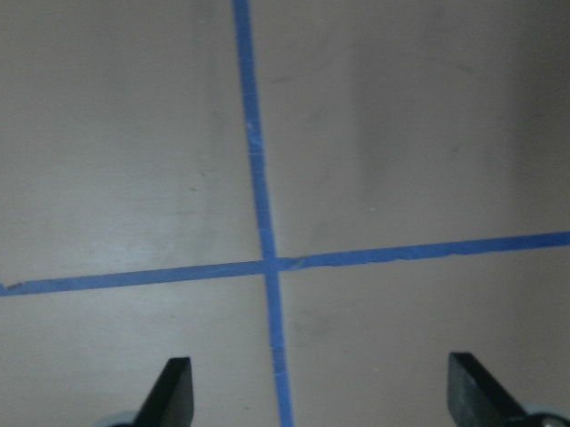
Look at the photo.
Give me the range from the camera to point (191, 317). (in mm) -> 302 millimeters
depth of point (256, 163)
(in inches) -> 10.7 inches
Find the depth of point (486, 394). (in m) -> 0.117 meters
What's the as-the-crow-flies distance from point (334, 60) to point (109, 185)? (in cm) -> 16.6 centimeters
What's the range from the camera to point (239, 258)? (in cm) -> 29.0 centimeters
